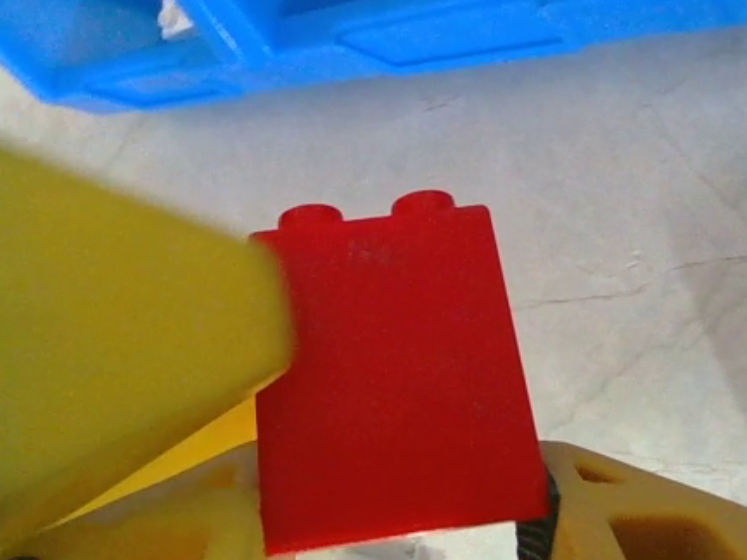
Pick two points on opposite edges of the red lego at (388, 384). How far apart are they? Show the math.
True size ~ 3.8 cm
Opposite edges: (366, 218), (409, 533)
Size in the image = sqrt((409 - 366)**2 + (533 - 218)**2) = 318 px
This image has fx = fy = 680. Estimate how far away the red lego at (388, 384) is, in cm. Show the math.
Depth = focal length * true size / size in the image = 680 * 3.8 / 318 = 8.1 cm
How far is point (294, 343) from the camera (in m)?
0.081
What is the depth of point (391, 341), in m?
0.082
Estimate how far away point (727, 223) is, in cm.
19.8
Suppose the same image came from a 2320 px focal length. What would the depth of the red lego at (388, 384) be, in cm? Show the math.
Depth = focal length * true size / size in the image = 2320 * 3.8 / 318 = 27.7 cm
